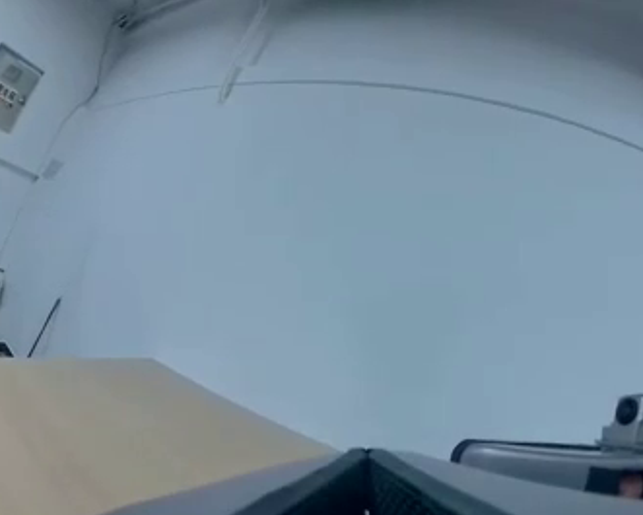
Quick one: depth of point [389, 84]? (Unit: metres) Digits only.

1.184

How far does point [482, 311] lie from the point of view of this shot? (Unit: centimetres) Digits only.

83.1

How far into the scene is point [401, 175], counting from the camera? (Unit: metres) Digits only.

1.046

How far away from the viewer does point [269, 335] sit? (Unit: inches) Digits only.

41.3

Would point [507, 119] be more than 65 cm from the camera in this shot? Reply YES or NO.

YES.

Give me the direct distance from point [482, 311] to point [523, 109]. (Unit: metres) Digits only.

0.840

